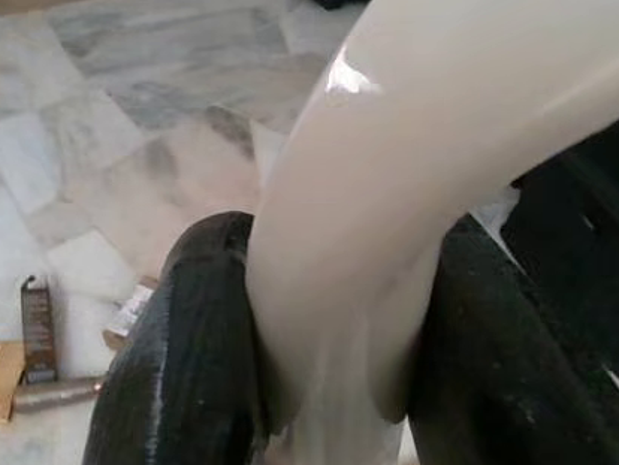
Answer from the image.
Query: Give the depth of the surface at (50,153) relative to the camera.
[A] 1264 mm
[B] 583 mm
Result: A
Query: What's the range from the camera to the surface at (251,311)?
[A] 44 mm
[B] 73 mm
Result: B
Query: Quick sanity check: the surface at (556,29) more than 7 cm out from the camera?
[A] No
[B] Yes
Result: B
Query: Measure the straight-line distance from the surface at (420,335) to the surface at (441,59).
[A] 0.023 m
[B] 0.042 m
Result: B
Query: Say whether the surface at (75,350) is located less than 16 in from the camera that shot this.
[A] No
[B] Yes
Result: A
